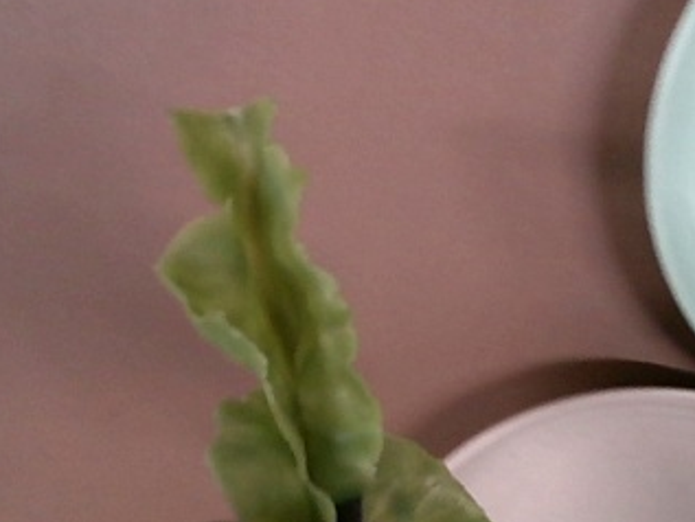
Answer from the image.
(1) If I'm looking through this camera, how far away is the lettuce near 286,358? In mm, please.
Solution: 137mm
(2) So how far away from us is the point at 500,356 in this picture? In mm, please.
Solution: 306mm
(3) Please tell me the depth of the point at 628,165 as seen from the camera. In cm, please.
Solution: 28.0cm
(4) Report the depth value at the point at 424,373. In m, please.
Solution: 0.312m
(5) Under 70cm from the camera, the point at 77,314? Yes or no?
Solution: yes
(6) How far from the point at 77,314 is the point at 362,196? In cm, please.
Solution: 11.8cm
